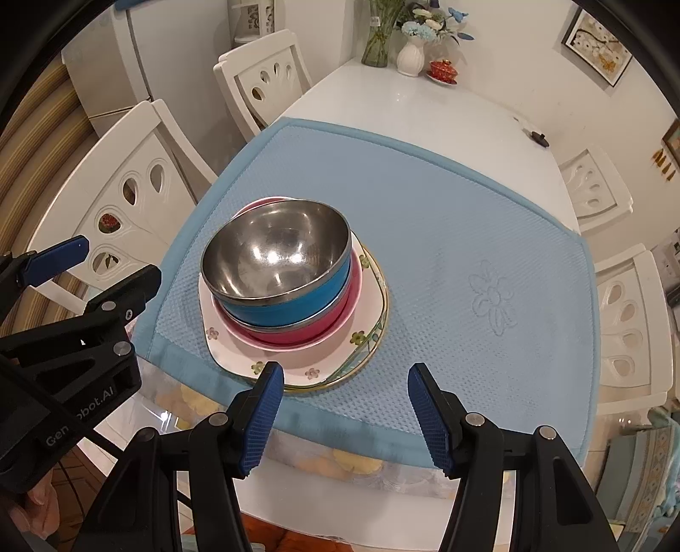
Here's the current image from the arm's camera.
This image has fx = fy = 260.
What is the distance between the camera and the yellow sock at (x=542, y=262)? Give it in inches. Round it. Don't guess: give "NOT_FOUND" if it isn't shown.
NOT_FOUND

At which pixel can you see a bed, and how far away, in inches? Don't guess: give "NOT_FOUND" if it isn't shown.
NOT_FOUND

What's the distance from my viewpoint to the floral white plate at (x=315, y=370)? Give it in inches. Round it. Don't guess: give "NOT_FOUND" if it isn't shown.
9

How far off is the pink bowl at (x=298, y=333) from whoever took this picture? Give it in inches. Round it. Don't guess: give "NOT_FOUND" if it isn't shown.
8

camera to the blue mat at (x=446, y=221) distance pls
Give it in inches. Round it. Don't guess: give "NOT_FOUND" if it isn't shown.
13

